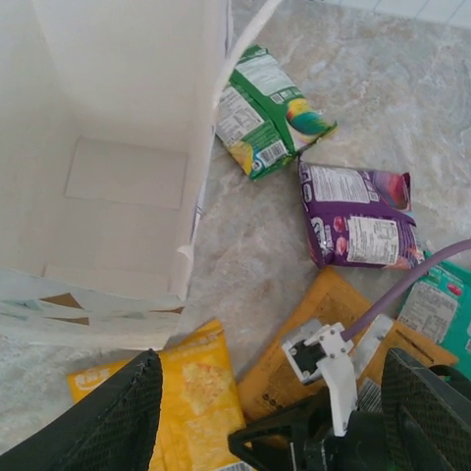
Prompt: Is the yellow packet at (201,411) positioned on the right or on the left of the purple packet at (360,218), as seen in the image?
Response: Left.

Prompt: To place the yellow packet at (201,411) at the purple packet at (360,218), would a person move it down or up in the picture?
Response: Up.

